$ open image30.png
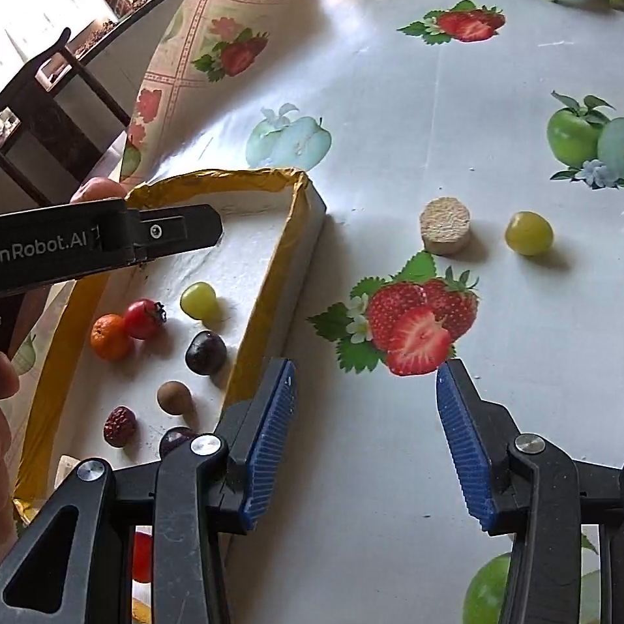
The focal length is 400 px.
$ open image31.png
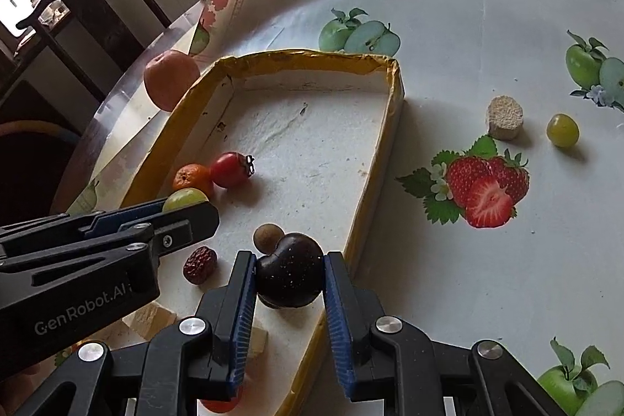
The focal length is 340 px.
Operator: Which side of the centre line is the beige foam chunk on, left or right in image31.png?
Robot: right
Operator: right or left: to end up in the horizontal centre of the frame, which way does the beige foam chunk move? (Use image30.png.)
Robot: left
